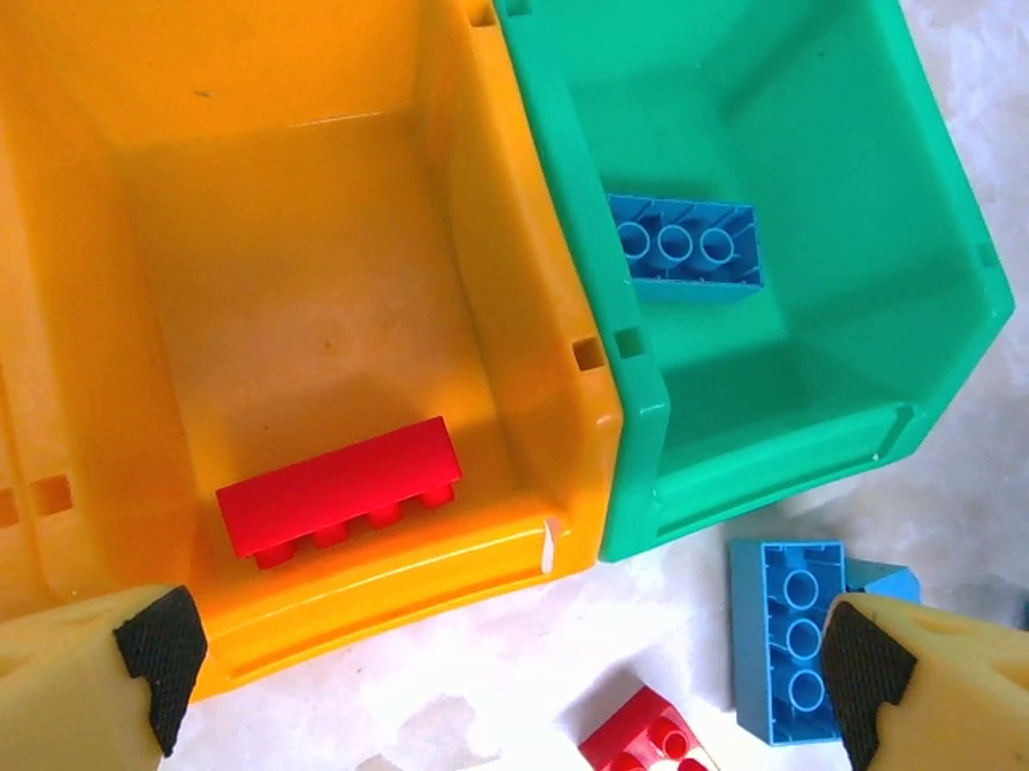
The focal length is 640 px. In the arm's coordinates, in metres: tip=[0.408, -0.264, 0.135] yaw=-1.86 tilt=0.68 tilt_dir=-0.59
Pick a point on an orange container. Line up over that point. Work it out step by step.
Orange container: at (402, 579)
Where the gripper would land: (439, 574)
Gap right in the image ≈ -0.010 m
Gap up in the image ≈ -0.001 m
Image right, in the arm's axes = (cos(yaw), sin(yaw)) = (cos(-1.86), sin(-1.86)) = (-0.285, -0.958)
Image up, in the arm's axes = (-sin(yaw), cos(yaw)) = (0.958, -0.285)
Move = gap right · image right + gap up · image up = -0.010 · (-0.285, -0.958) + (-0.001) · (0.958, -0.285) = (0.002, 0.010) m
Target = tip + move = (0.408, -0.264) + (0.002, 0.010) = (0.410, -0.254) m
Length of the move = √(0.002² + 0.010²) = 0.010 m
Lined up to begin with (within 0.02 m)? 0.010 < 0.02, so yes
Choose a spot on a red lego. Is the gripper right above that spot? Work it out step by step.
Red lego: at (338, 490)
Where the gripper would land: (439, 574)
Gap right in the image ≈ -0.027 m
Gap up in the image ≈ 0.022 m
Image right, in the arm's axes = (cos(yaw), sin(yaw)) = (cos(-1.86), sin(-1.86)) = (-0.285, -0.958)
Image up, in the arm's axes = (-sin(yaw), cos(yaw)) = (0.958, -0.285)
Move = gap right · image right + gap up · image up = -0.027 · (-0.285, -0.958) + 0.022 · (0.958, -0.285) = (0.029, 0.020) m
Target = tip + move = (0.408, -0.264) + (0.029, 0.020) = (0.437, -0.244) m
Length of the move = √(0.029² + 0.020²) = 0.035 m
Lined up (within 0.02 m)? 0.035 ≥ 0.02, so no
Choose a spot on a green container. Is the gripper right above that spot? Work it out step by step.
Green container: at (836, 240)
Where the gripper would land: (439, 574)
Gap right in the image ≈ 0.132 m
Gap up in the image ≈ 0.108 m
Image right, in the arm's axes = (cos(yaw), sin(yaw)) = (cos(-1.86), sin(-1.86)) = (-0.285, -0.958)
Image up, in the arm's axes = (-sin(yaw), cos(yaw)) = (0.958, -0.285)
Move = gap right · image right + gap up · image up = 0.132 · (-0.285, -0.958) + 0.108 · (0.958, -0.285) = (0.066, -0.157) m
Target = tip + move = (0.408, -0.264) + (0.066, -0.157) = (0.474, -0.421) m
Length of the move = √(0.066² + (-0.157)²) = 0.170 m
Lined up (within 0.02 m)? 0.170 ≥ 0.02, so no
